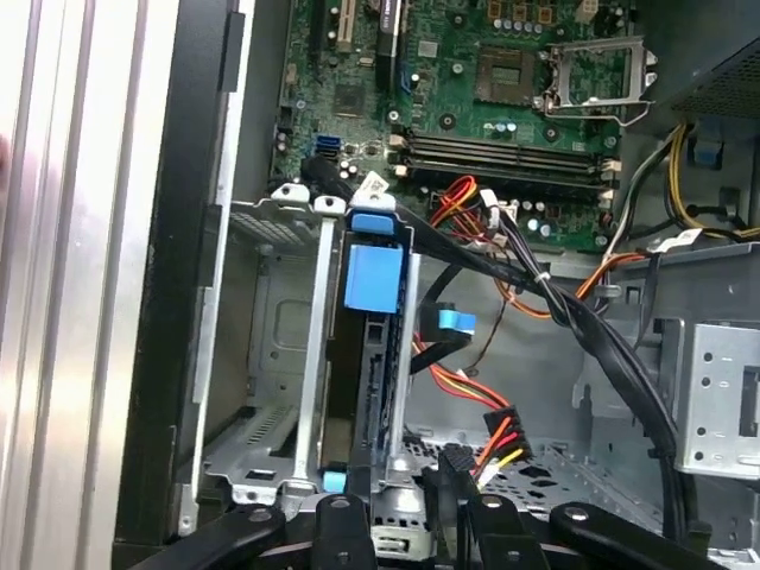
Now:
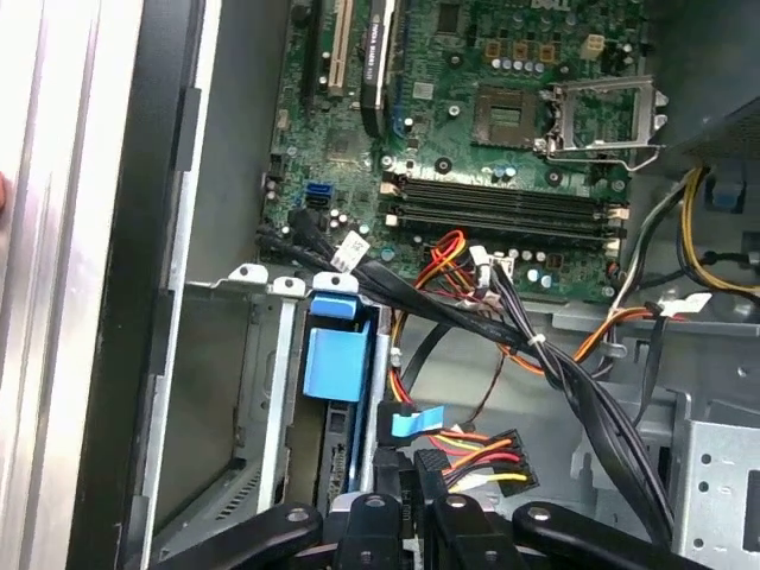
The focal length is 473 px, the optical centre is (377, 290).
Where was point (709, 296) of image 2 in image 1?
[699, 231]
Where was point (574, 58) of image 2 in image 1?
[569, 21]
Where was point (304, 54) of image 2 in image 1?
[312, 10]
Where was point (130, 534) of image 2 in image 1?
[182, 440]
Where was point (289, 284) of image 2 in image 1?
[329, 203]
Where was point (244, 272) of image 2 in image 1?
[285, 191]
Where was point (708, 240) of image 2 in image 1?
[689, 195]
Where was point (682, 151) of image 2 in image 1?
[671, 106]
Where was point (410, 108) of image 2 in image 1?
[415, 65]
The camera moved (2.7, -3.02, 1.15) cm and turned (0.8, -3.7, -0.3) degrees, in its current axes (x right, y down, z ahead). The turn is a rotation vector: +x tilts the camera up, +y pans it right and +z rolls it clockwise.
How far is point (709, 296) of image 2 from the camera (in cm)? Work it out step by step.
Match in image 1: (699, 231)
Lens distortion: small
With the camera's turn undone = (699, 231) rotated by (-0.8, 3.7, 0.3) degrees = (746, 237)
Parallax in y = 237 - 296 = -59 px
Pixels from centre = 237 - 290 = -53 px
Depth = (focal length · move down - pixels from centre · move ahead) / parallax = (473 · (-3.02) - (-53) · 1.15) / (-59) = (-1428.46 - (-60.95)) / (-59) = -1367.51 / (-59) = 23.2 cm
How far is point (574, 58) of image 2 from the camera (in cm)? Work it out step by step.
Match in image 1: (569, 21)
Lens distortion: small
With the camera's turn undone = (569, 21) rotated by (-0.8, 3.7, 0.3) degrees = (605, 23)
Parallax in y = 23 - 58 = -35 px
Pixels from centre = 23 - 290 = -267 px
Depth = (focal length · move down - pixels from centre · move ahead) / parallax = (473 · (-3.02) - (-267) · 1.15) / (-35) = (-1428.46 - (-307.05)) / (-35) = -1121.41 / (-35) = 32.0 cm
